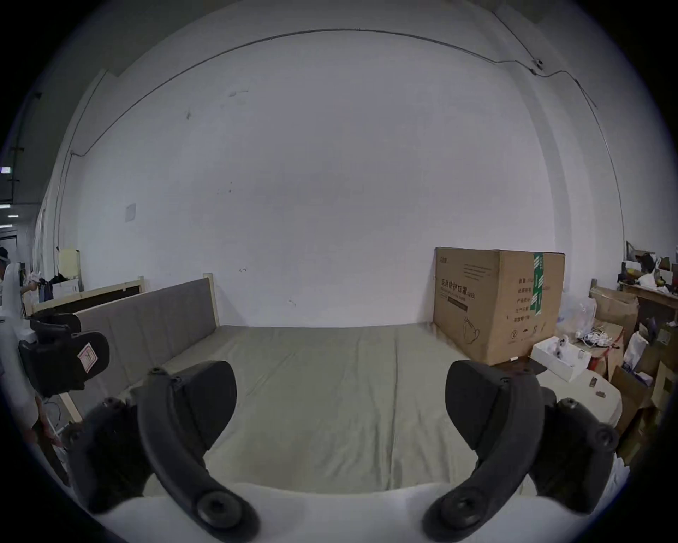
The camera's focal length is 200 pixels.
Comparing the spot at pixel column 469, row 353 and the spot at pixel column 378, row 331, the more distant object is the spot at pixel column 378, row 331.
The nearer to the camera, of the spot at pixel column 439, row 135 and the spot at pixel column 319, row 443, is the spot at pixel column 319, row 443.
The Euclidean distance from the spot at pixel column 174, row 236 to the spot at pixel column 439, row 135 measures 2070 mm.
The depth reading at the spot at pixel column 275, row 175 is 1145 mm.
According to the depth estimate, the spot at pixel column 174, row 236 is 1198 mm from the camera.
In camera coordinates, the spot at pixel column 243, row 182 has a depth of 1153 mm.
